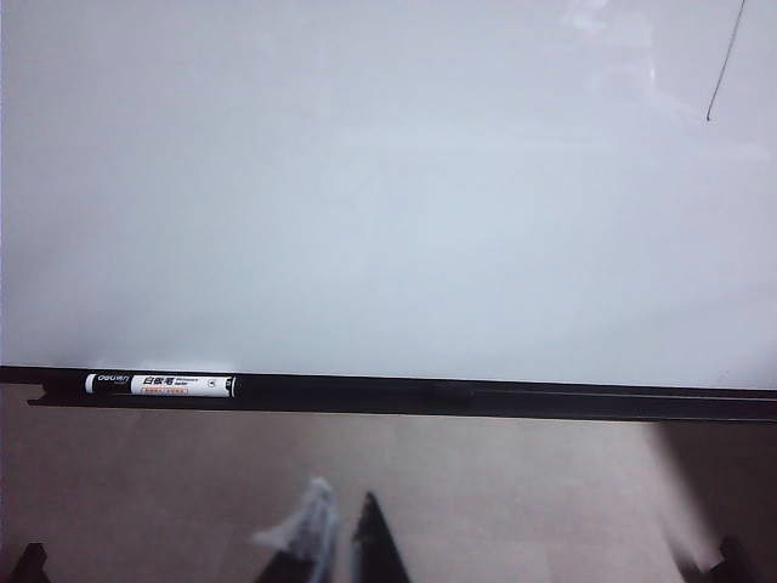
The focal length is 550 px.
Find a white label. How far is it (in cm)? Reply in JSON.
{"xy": [163, 385], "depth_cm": 42.9}
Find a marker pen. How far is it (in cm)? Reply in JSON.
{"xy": [101, 383], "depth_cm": 42.9}
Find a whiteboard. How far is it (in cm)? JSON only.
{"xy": [425, 188], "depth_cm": 37.0}
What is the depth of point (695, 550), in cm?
112.0
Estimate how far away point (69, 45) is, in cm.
31.7
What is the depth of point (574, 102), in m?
0.342
